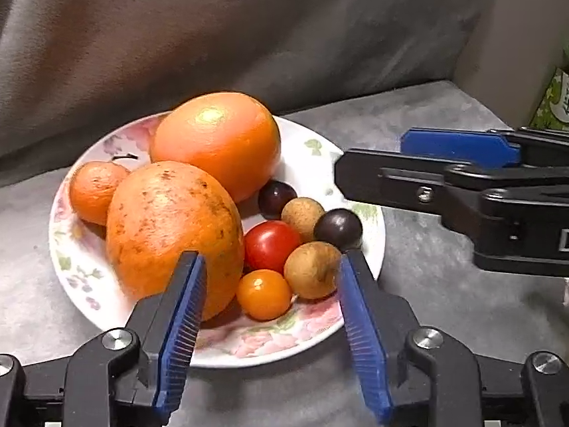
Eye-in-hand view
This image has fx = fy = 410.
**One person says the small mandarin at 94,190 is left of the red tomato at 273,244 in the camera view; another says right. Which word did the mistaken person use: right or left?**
right

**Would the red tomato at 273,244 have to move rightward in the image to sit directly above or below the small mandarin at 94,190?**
no

